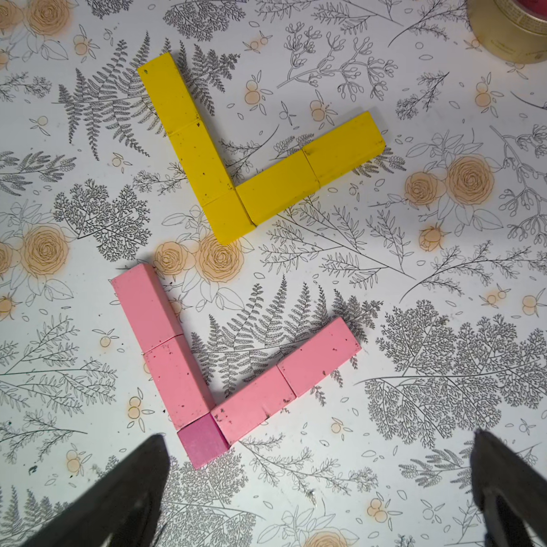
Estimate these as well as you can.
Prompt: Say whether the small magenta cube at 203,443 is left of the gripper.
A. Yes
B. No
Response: A

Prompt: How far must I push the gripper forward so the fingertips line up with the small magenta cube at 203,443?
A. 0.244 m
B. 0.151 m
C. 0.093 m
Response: C

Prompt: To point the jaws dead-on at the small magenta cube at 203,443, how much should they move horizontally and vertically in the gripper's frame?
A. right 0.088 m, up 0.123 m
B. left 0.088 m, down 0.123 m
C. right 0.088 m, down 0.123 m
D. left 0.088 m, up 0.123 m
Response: B

